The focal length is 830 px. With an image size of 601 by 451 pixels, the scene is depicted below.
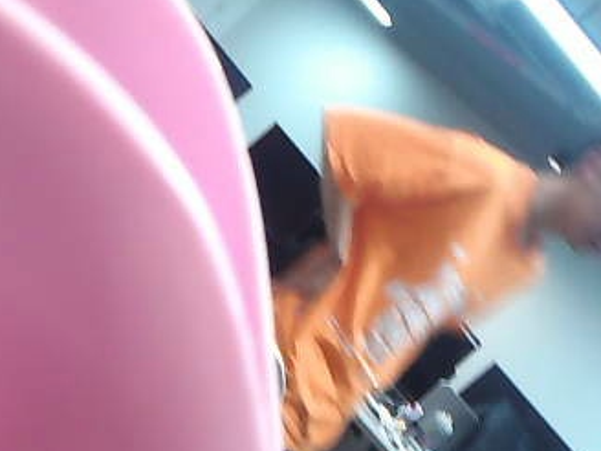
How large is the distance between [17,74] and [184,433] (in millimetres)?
35

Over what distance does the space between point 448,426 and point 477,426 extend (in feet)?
0.453

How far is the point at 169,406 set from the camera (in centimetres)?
7.5

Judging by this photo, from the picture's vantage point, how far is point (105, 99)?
0.226 feet

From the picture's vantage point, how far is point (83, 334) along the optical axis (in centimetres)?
7.4

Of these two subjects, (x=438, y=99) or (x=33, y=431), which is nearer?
(x=33, y=431)

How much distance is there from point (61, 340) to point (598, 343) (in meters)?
4.919

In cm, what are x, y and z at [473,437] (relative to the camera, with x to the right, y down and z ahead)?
(77.9, 95.6, 395.9)

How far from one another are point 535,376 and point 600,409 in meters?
0.346

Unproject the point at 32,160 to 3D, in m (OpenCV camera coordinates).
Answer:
(-0.023, -0.005, 0.068)

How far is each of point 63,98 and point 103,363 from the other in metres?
0.024

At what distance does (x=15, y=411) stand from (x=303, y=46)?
5.350 meters

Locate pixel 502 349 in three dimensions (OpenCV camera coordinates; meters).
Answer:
(1.088, 0.662, 4.687)

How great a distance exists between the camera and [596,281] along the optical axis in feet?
15.653

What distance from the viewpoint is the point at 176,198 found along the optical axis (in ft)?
0.238

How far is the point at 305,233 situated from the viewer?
10.270ft

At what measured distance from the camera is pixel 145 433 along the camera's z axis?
0.076 metres

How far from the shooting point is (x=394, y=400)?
421.8cm

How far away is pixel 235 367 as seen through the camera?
77 millimetres
